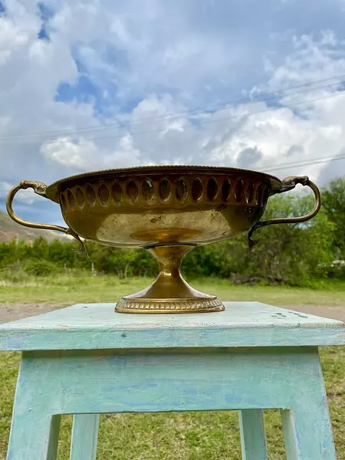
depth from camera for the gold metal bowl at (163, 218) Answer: Approximately 73.3 centimetres.
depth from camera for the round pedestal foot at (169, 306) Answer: Approximately 76.3 centimetres.
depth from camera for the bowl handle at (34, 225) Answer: Approximately 83.4 centimetres.
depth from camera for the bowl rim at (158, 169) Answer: Approximately 70.0 centimetres.
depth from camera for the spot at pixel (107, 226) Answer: Approximately 75.9 centimetres.
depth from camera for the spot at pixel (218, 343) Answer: Approximately 66.5 centimetres.
